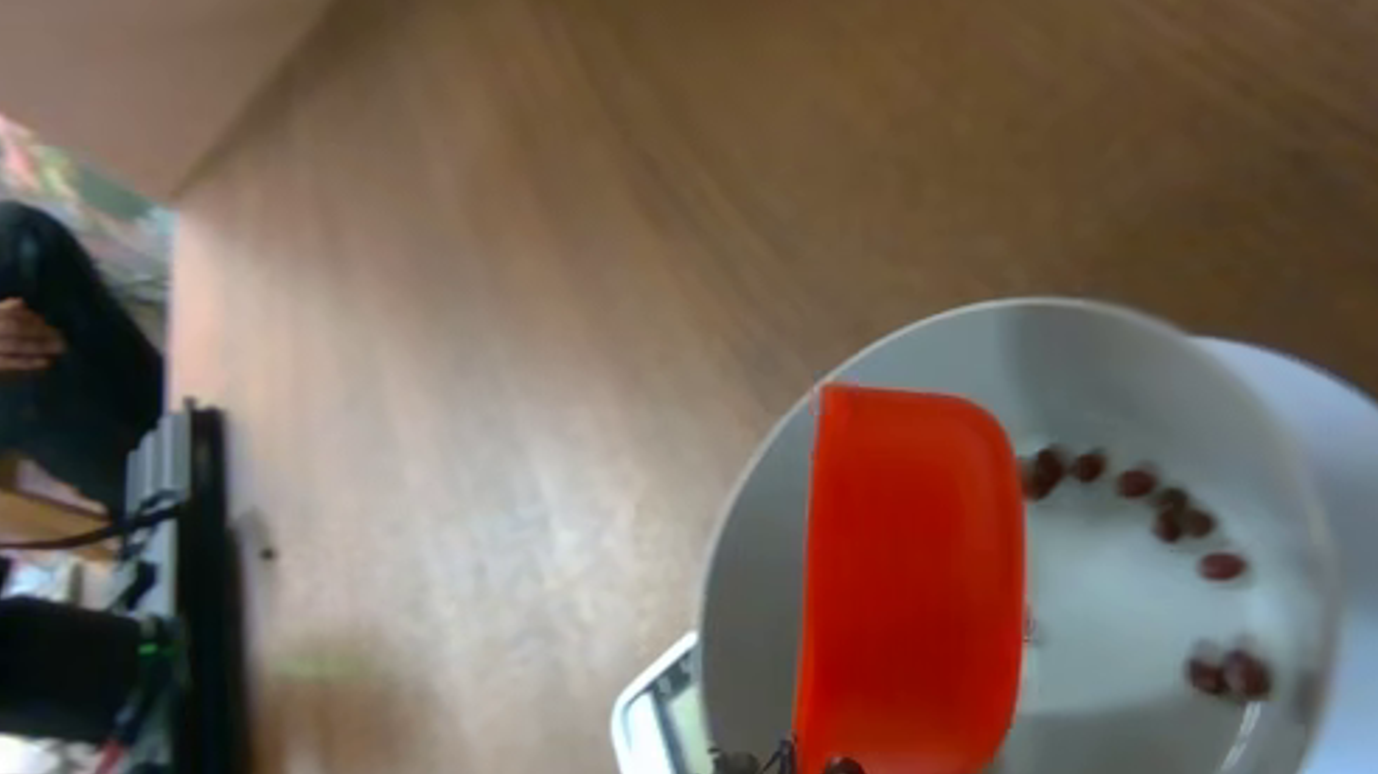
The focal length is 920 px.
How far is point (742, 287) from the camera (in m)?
0.35
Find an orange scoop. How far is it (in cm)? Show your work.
Position in the image: (916, 523)
Endpoints: (806, 583), (1022, 598)
Span in the image = sqrt((1022 - 806)^2 + (598 - 583)^2) = 217 px
Real span ≈ 2.7 cm
Depth = focal length * real span / span in the image = 920 * 2.7 / 217 = 11.4 cm
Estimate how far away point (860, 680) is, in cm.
10.6
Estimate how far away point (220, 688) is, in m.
0.45
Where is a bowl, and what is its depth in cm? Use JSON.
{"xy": [1090, 377], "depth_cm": 18.5}
